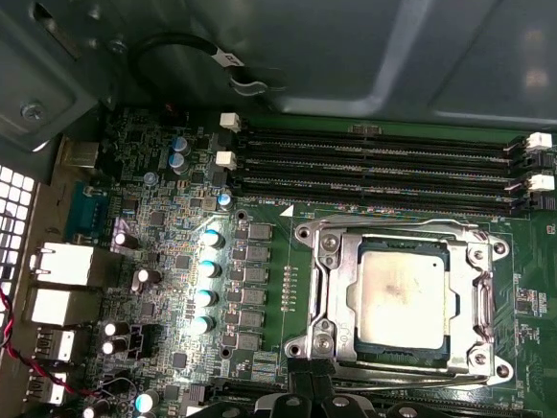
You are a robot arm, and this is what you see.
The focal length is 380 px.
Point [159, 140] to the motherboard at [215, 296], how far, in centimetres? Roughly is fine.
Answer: 9 cm
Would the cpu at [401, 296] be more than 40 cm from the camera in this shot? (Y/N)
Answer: N
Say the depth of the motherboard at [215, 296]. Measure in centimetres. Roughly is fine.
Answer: 18 cm
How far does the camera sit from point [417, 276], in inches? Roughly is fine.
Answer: 7 in
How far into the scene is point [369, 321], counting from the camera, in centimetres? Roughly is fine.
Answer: 17 cm
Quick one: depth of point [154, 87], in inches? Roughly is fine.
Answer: 7 in
